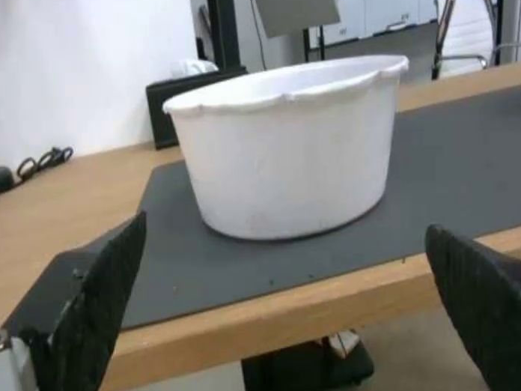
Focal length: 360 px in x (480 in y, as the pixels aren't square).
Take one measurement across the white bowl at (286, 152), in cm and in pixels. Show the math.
True size ≈ 18.0 cm
Opposite edges: (188, 173), (392, 131)
Size in pixels = √((392 − 188)² + (173 − 131)²) = 208 px
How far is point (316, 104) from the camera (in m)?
0.258
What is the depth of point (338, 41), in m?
2.846
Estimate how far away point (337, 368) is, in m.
1.232
